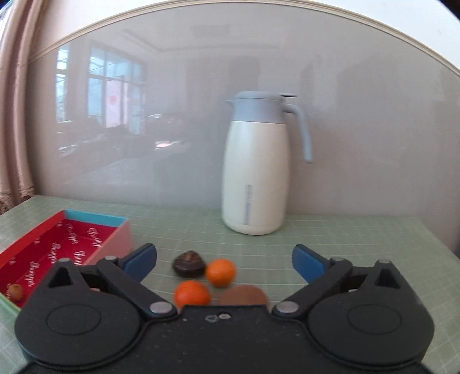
Which of the dark brown fruit near (188,264) or the brown round fruit near (244,295) is the shorter distance from the camera?
a) the dark brown fruit b) the brown round fruit
b

Not the length, the width: how wide is the dark brown fruit near (188,264)?
a) 4 centimetres b) 7 centimetres
a

Tell me how far it is between the brown round fruit near (244,295) and the dark brown fruit near (188,264).
a) 10 centimetres b) 58 centimetres c) 18 centimetres d) 32 centimetres
a

